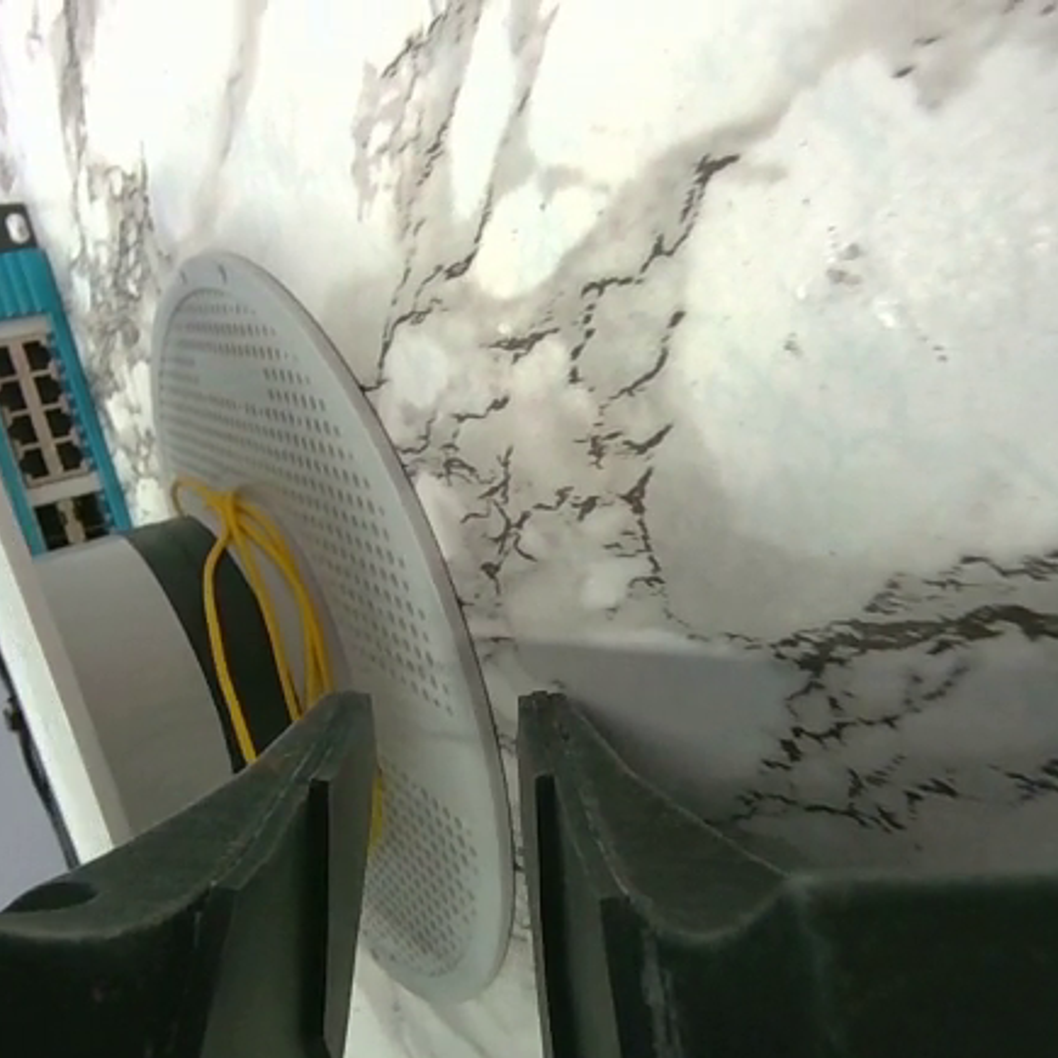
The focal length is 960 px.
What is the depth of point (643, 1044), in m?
0.06
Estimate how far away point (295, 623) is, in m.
0.22
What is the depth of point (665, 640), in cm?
12.3
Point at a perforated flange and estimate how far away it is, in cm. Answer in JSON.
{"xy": [266, 414], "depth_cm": 21.6}
